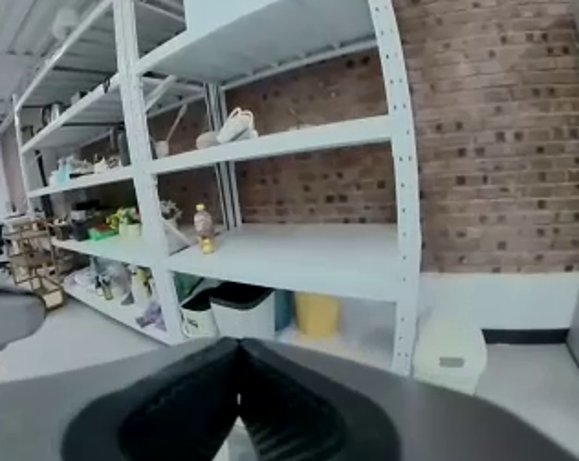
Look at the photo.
**Let me know the depth of the spot at pixel x=154, y=13. I need it in centimetres. Reply in plain English.**
105.9 centimetres from the camera.

**Along the viewing direction, how far away is the spot at pixel x=491, y=257 (centimetres)? Reply in plain English.**
Estimated at 116.5 centimetres.

**Next: depth of the spot at pixel x=202, y=99 minus depth of the spot at pixel x=336, y=269. I need it in centimetres. Reply in plain English.**
About 66.3 centimetres.

